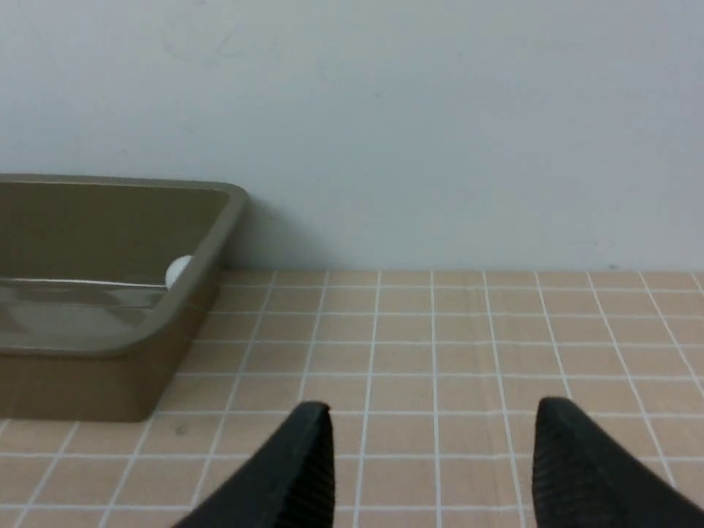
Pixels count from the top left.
What's the camera's distance to the surface at (180,246)? 59.5 centimetres
I need to know which of the surface at (521,223) and the surface at (201,383) is farther from the camera. the surface at (521,223)
i need the depth for the surface at (141,100) 56.0 centimetres
